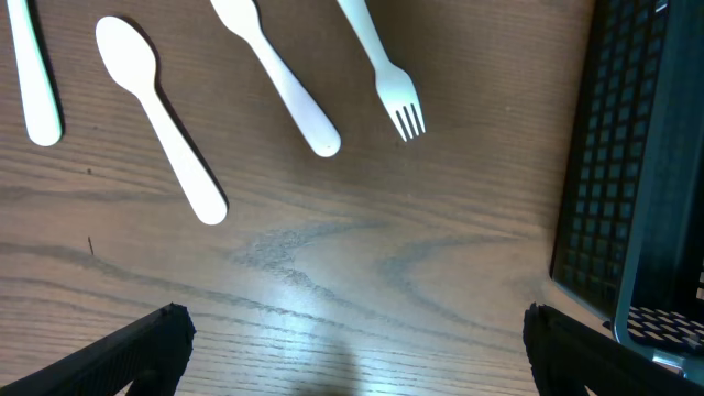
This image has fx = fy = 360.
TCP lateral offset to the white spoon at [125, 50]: left: 0.165 meters
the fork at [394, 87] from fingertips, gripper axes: right: 0.029 meters; up: 0.031 meters; forward: 0.199 meters
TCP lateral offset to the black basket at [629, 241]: right: 0.152 meters
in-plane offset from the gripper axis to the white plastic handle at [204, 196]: left: 0.111 meters; down: 0.041 meters
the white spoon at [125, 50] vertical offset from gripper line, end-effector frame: up: 0.056 meters
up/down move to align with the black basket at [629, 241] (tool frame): down: 0.035 meters
